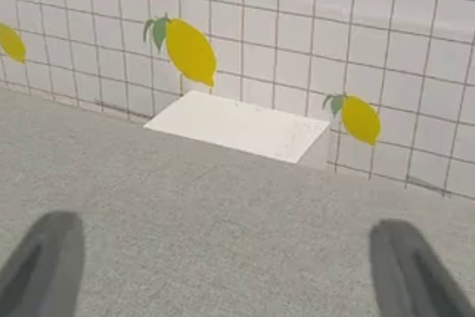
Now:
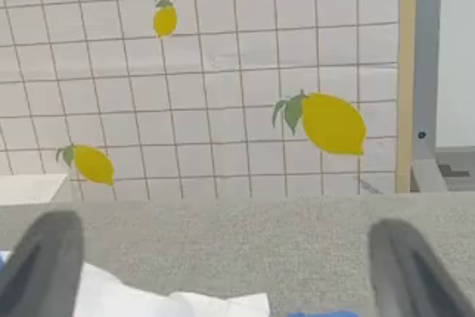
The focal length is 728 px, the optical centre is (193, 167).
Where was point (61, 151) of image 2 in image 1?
[330, 98]
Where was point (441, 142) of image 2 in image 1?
out of view
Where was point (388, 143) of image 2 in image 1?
out of view
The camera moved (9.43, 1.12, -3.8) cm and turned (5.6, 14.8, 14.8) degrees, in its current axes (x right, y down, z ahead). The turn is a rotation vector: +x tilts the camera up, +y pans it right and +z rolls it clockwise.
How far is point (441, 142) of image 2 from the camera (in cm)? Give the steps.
Same point in image 1: out of view, so can't triangulate
Depth ≈ 106.4 cm
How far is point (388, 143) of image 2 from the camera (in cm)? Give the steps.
Same point in image 1: out of view, so can't triangulate
Depth ≈ 87.7 cm
